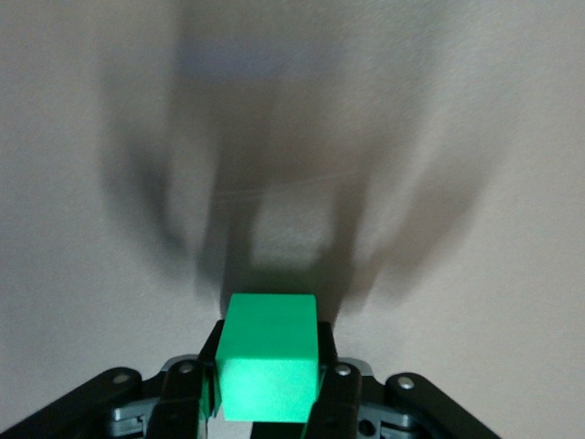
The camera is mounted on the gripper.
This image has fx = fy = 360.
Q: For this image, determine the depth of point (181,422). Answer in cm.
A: It's roughly 8.5 cm from the lens.
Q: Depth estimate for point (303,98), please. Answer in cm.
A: 11.9 cm.
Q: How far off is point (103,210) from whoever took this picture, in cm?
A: It's 14.5 cm away.
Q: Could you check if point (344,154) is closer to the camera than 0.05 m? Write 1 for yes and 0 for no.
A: 0
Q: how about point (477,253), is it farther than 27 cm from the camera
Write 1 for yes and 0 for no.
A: 0
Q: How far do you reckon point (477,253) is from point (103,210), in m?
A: Roughly 0.151 m in a straight line.
